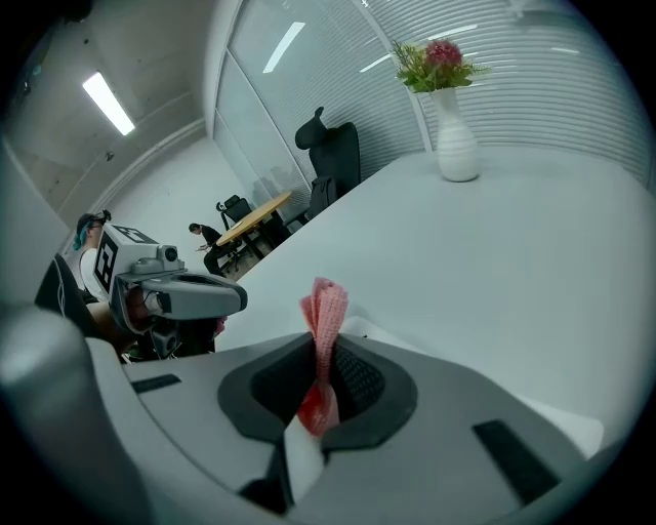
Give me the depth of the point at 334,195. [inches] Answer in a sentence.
In camera coordinates, the point at 334,195 has a depth of 33.9 in.
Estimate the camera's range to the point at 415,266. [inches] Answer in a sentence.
From where the picture was taken, the point at 415,266 is about 7.2 in away.
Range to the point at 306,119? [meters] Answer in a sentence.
The range from the camera to the point at 306,119 is 0.915 m.
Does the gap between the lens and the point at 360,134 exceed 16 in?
Yes.
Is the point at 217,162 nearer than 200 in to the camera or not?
Yes.
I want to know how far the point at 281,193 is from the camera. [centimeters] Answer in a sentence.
The point at 281,193 has a depth from the camera of 204.4 cm.
